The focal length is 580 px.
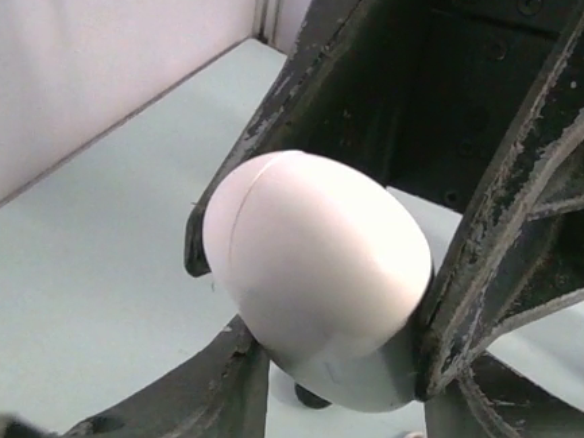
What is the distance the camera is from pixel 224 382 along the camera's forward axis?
0.310 feet

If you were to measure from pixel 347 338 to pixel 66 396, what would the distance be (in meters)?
0.456

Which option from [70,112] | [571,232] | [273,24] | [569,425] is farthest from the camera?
[273,24]

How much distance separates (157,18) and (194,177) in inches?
7.41

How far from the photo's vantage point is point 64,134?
0.645 m

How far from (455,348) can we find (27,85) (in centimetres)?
56.3

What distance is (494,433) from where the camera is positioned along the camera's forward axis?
0.218 ft

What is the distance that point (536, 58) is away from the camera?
0.135 meters

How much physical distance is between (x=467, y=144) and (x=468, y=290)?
6.9cm

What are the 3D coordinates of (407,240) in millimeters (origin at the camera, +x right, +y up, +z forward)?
(18, -3, 86)

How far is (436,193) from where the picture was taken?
160 millimetres

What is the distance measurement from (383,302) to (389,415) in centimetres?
46.1

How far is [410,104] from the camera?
157 mm

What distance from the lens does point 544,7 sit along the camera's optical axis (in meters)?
0.131

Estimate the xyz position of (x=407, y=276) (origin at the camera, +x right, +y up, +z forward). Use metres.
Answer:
(0.017, -0.009, 0.085)

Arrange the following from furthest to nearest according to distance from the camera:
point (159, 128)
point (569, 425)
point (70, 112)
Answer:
point (159, 128), point (70, 112), point (569, 425)

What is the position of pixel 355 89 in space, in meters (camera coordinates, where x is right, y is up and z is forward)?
(0.015, 0.029, 0.132)

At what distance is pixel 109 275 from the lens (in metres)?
0.568

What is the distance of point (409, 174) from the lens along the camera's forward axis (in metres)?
0.163

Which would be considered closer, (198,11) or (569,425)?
(569,425)

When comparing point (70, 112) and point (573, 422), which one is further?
point (70, 112)

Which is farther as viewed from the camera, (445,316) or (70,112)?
(70,112)
